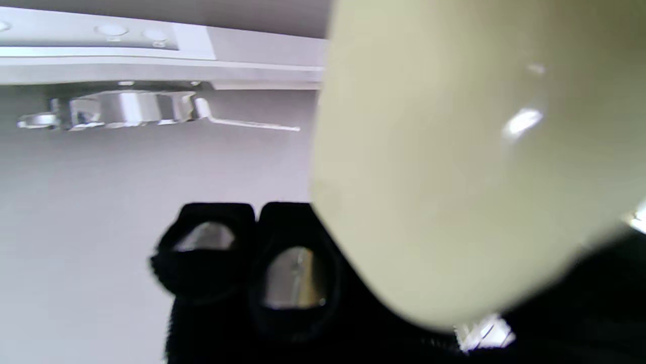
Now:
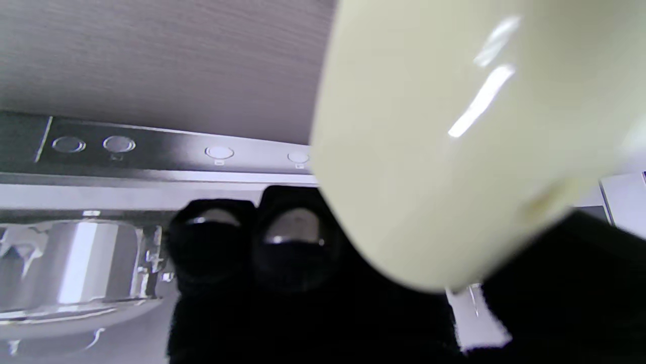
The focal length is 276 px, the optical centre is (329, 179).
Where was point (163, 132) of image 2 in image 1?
out of view
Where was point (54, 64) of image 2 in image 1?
out of view
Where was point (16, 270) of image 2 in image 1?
out of view
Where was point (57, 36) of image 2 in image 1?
out of view
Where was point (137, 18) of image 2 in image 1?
out of view
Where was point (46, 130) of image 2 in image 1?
out of view
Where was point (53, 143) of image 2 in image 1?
out of view
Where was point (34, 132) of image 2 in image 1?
out of view
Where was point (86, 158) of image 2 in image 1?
out of view
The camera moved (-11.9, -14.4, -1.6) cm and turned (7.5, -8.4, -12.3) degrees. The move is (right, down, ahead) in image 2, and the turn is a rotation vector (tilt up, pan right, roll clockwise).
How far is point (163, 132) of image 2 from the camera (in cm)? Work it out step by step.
In image 1: out of view, so can't triangulate
Depth ≈ 32.2 cm
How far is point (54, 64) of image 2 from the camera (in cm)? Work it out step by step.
In image 1: out of view, so can't triangulate
Depth ≈ 19.5 cm
